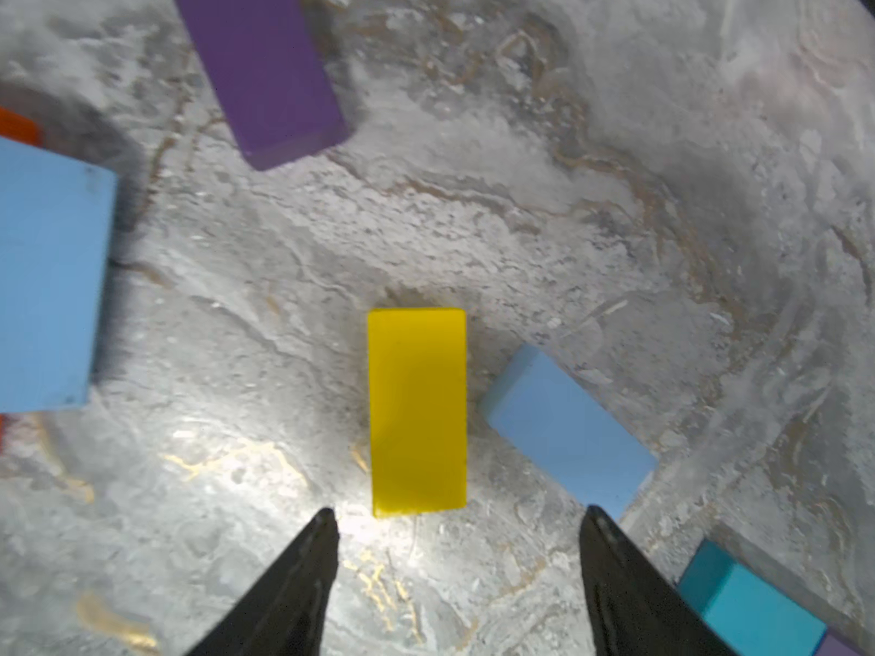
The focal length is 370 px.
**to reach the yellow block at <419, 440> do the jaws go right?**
No

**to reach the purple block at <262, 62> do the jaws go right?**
No

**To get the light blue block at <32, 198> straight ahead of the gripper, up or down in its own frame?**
Up

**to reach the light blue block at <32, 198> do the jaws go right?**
No

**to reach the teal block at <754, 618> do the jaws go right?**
Yes

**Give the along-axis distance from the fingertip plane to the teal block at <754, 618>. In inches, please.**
0.8 in

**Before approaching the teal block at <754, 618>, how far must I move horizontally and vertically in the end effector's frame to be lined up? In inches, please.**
4.5 in to the right, then 3.0 in down

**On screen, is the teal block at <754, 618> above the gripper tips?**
No

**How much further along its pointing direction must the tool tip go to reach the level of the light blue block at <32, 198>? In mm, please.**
26 mm

